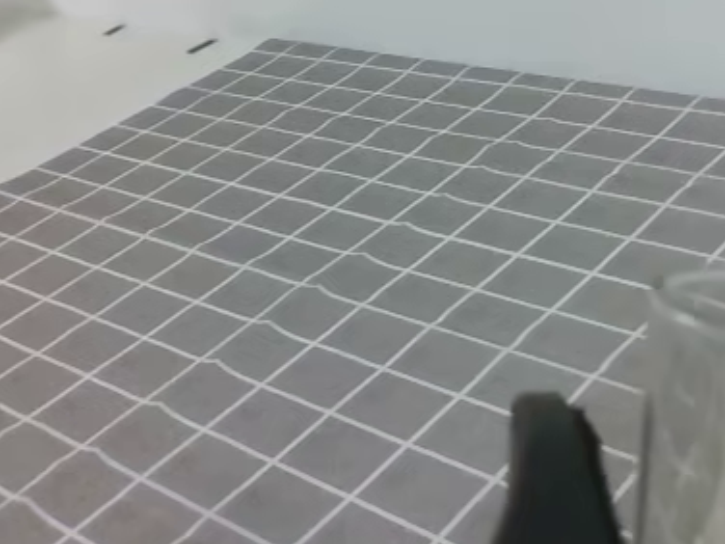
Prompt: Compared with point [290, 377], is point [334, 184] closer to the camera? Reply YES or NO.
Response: NO.

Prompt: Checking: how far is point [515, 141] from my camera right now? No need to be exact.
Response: 0.76 metres.

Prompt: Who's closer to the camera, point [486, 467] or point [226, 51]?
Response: Point [486, 467].

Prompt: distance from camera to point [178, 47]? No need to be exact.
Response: 1.06 metres.

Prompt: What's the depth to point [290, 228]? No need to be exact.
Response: 0.70 metres.

